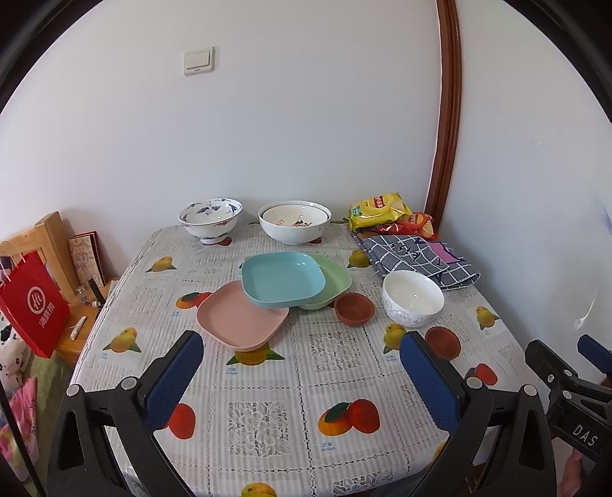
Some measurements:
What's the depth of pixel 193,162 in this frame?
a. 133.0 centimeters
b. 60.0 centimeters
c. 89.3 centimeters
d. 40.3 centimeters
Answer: b
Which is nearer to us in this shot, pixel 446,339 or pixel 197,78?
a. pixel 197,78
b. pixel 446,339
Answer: b
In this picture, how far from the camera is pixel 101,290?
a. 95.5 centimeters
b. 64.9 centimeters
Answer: b
